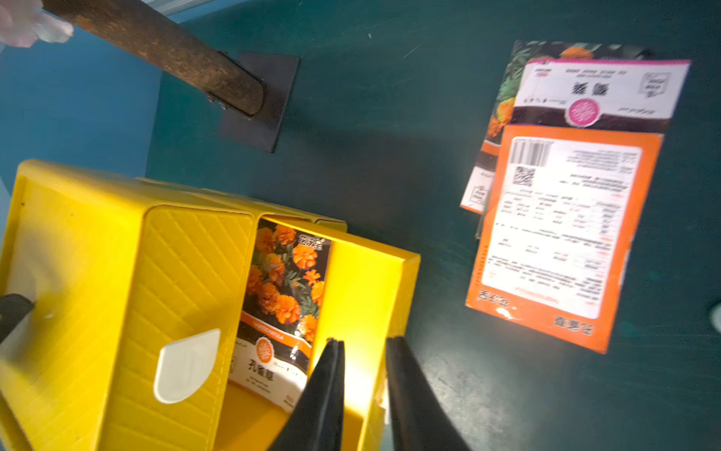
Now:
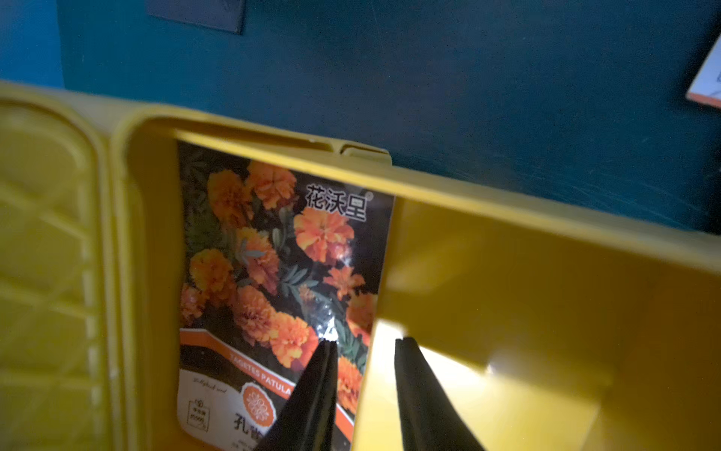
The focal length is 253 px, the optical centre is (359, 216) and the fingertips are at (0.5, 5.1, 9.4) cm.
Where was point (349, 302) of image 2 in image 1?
[313, 286]
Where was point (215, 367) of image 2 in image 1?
[242, 331]
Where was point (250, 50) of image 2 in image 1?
[276, 161]
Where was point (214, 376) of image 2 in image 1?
[241, 337]
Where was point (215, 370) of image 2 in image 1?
[242, 333]
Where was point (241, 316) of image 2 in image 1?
[262, 299]
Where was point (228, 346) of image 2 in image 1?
[252, 317]
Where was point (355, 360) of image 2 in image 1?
[314, 314]
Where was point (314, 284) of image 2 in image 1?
[299, 279]
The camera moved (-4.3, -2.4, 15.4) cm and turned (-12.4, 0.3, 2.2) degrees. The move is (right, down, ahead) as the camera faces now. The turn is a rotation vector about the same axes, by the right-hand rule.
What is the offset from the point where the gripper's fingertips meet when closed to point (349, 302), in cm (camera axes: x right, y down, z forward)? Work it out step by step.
Same point in image 1: (313, 286)
Lens distortion: small
Without the rotation = (313, 286) rotated by (12.4, -0.3, -2.2) degrees = (315, 231)
Disparity in y = 231 - 302 = -71 px
Pixels from centre = 231 - 216 = 15 px
Depth = (focal length * move down - pixels from centre * move ahead) / disparity = (253 * (-2.4) - 15 * 15.4) / (-71) = (-607.2 - 231) / (-71) = -838.2 / (-71) = 11.8 cm
Right of the camera ≈ -0.5 cm
Down from the camera ≈ 3.7 cm
From the fingertips = (right, down, depth) - fingertips = (-0.5, 3.7, 11.8) - (0.5, 5.1, 9.4) = (-1.0, -1.4, 2.4) cm
Would closing now pinch that exact spot? no
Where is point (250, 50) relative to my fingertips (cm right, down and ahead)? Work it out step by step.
Same point in image 1: (276, 161)
Lens distortion: small
Without the rotation = (276, 161) rotated by (12.4, -0.3, -2.2) degrees = (265, 103)
Disparity in y = 103 - 50 = 53 px
Pixels from centre = 103 - 216 = -113 px
Depth = (focal length * move down - pixels from centre * move ahead) / disparity = (253 * (-2.4) - (-113) * 15.4) / 53 = (-607.2 - (-1740.2)) / 53 = 1133 / 53 = 21.4 cm
Right of the camera ≈ -9.2 cm
Down from the camera ≈ -13.1 cm
From the fingertips = (right, down, depth) - fingertips = (-9.2, -13.1, 21.4) - (0.5, 5.1, 9.4) = (-9.7, -18.2, 12.0) cm
Would closing now pinch that exact spot? no
